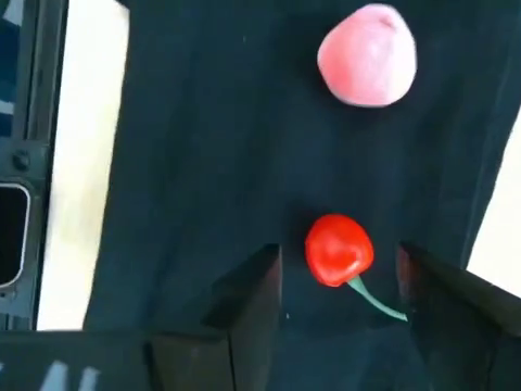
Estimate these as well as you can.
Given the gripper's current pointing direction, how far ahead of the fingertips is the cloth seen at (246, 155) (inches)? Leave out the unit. 1.3
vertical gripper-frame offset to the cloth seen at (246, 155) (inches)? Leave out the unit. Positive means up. 0.9
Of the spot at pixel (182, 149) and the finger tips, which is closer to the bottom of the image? the finger tips
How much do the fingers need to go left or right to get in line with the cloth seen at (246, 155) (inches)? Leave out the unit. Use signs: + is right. -1.4
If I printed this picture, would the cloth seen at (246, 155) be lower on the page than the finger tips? no
